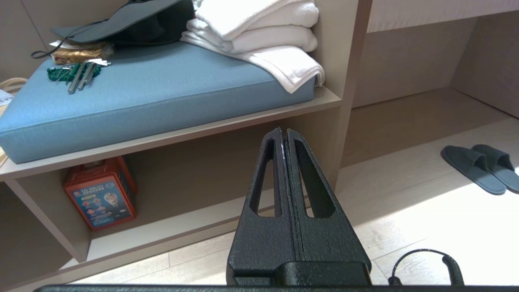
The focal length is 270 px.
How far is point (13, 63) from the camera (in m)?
0.828
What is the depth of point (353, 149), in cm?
120.1
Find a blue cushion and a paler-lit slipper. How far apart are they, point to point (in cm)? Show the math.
Blue cushion: pixel (173, 86), depth ≈ 60.7 cm
Paler-lit slipper: pixel (465, 159), depth ≈ 107.8 cm
Gap in the image plane ≈ 106.1 cm
Depth gap = 107.8 − 60.7 = 47.1 cm
Distance = √(gap in the image plane² + depth gap²) = √(106.1² + 47.1²) = 116.1 cm
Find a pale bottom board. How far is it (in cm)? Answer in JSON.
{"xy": [415, 207], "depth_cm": 94.7}
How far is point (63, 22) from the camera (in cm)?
81.3
